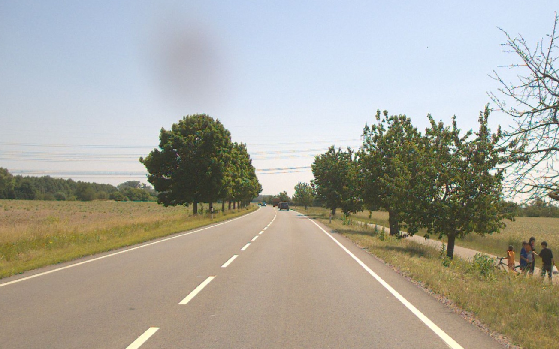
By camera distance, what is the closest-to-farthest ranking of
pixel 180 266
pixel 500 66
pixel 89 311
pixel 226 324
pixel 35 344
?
pixel 35 344 < pixel 226 324 < pixel 89 311 < pixel 500 66 < pixel 180 266

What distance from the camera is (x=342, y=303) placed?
10694mm

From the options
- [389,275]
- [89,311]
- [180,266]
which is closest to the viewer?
[89,311]

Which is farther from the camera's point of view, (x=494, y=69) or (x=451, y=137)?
(x=451, y=137)

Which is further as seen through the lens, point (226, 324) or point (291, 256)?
point (291, 256)

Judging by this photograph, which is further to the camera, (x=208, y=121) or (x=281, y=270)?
(x=208, y=121)

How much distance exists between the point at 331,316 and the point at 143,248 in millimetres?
13835

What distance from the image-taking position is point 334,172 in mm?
74147

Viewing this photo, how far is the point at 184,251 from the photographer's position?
2121 cm

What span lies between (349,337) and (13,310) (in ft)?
15.9

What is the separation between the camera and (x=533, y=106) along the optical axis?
12.3 meters

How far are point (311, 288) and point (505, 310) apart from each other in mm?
3707

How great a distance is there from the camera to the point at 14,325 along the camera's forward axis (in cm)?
852

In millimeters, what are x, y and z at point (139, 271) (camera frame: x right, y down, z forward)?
(-3066, 2027, 15294)

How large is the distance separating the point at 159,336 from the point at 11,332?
5.67 ft

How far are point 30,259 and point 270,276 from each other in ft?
26.1

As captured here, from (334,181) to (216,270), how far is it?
194 feet

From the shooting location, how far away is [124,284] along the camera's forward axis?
12885 millimetres

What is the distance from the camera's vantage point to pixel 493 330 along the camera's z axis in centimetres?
853

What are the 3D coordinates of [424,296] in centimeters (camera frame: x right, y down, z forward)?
(244, 196, 1150)

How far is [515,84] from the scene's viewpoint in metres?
12.0

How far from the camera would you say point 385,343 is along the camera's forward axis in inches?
300

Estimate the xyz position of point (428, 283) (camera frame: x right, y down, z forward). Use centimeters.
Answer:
(292, 203, 1337)
